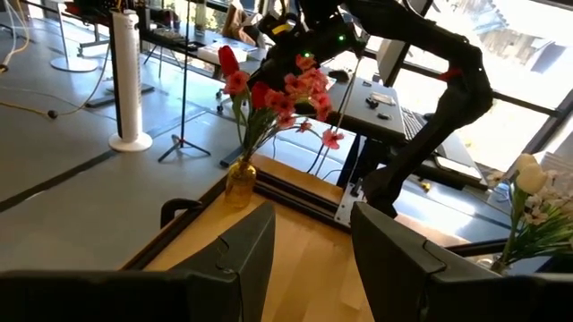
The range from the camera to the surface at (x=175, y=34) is 2.118 meters.
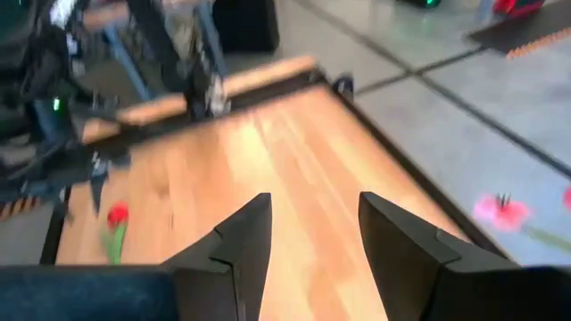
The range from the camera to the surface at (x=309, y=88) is 0.875 meters.
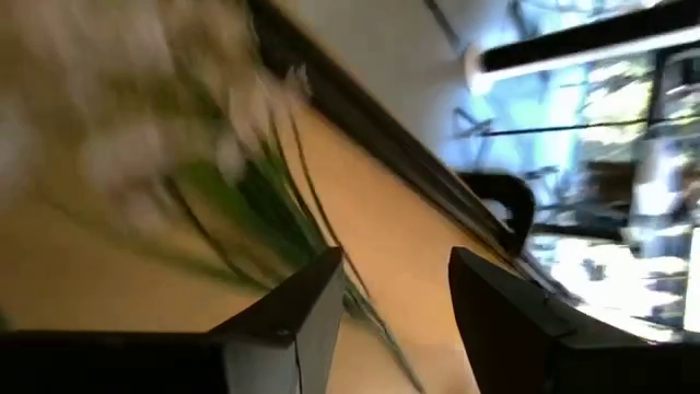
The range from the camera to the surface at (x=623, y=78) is 2.698 meters.
